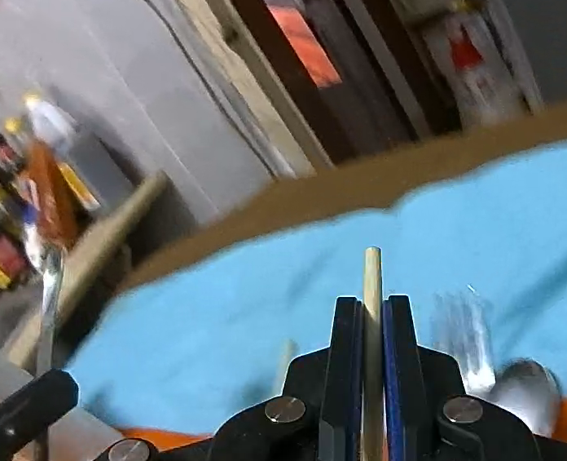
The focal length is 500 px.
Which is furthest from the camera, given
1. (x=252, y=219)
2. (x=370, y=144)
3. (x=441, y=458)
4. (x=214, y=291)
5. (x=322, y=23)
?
(x=370, y=144)

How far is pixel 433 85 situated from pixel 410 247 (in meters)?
1.69

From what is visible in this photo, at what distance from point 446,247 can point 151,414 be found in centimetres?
22.5

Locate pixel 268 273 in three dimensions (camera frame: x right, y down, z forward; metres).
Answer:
(-0.011, 0.030, 0.344)

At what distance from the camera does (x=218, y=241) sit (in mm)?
424

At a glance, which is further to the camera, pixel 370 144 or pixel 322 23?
pixel 370 144

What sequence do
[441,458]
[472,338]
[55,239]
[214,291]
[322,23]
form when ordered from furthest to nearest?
[322,23]
[55,239]
[214,291]
[472,338]
[441,458]

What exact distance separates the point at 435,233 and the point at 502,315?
2.76 inches

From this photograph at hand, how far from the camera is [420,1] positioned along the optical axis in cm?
165.6

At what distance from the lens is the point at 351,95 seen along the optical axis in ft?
4.54

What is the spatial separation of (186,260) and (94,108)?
1.677ft

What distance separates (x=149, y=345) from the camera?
375mm

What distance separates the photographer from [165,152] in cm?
83.1

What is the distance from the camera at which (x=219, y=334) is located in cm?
33.4

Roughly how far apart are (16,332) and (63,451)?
1.563ft

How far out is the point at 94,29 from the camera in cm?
71.6

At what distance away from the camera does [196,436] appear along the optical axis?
0.28 m

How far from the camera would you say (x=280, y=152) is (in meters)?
0.78

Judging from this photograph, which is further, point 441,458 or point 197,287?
point 197,287

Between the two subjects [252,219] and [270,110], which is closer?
[252,219]

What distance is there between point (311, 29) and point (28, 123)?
799 millimetres

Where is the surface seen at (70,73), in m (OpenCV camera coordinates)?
(-0.379, -0.258, 0.788)

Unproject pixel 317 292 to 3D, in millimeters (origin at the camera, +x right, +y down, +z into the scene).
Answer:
(20, 38, 307)
